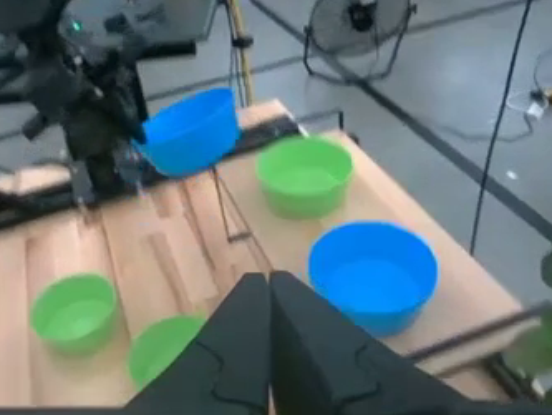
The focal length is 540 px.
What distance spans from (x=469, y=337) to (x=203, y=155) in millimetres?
294

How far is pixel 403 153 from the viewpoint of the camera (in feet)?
7.873

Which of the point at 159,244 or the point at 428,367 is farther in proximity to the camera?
the point at 159,244

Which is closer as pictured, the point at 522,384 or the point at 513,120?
the point at 522,384

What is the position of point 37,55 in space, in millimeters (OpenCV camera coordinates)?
(-226, -144, 484)

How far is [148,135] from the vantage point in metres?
0.569

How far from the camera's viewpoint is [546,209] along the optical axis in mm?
2091

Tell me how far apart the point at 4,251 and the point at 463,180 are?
182.7cm

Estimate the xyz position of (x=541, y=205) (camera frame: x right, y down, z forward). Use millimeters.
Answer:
(980, -10, 2116)

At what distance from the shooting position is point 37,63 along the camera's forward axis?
48.9 centimetres

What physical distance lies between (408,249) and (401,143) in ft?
6.488

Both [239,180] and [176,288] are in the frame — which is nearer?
[239,180]

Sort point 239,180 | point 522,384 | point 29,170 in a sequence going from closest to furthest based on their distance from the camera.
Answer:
point 522,384 < point 239,180 < point 29,170

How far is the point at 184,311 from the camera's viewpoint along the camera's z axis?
0.746m

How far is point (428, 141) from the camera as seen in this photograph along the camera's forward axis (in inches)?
96.57

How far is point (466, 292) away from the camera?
1.825 ft

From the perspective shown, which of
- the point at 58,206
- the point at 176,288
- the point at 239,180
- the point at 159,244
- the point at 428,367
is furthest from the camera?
the point at 58,206

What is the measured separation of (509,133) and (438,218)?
2.296 ft

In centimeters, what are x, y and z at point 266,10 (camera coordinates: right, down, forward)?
(-8.3, -143.0, 390.5)

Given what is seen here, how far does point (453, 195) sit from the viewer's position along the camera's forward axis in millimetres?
2160

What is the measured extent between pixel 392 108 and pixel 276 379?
8.885ft

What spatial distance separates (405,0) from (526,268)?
159.9 cm

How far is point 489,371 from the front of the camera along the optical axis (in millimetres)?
529
